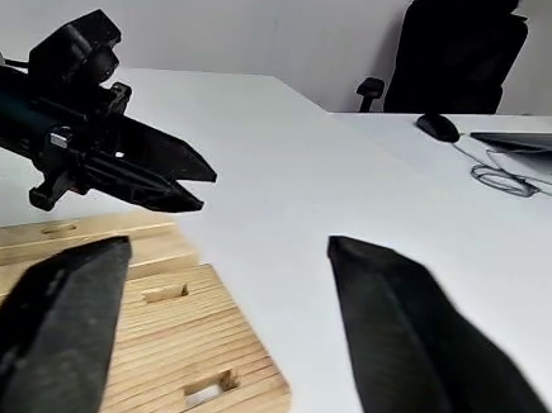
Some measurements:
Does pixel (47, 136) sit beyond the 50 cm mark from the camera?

No

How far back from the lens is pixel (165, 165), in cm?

Around 29.1 cm.

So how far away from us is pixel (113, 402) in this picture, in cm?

About 21.6 cm.

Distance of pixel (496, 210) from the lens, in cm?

Pixel (496, 210) sits about 58.8 cm away.

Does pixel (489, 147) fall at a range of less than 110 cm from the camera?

Yes

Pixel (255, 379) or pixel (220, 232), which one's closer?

That would be pixel (255, 379).

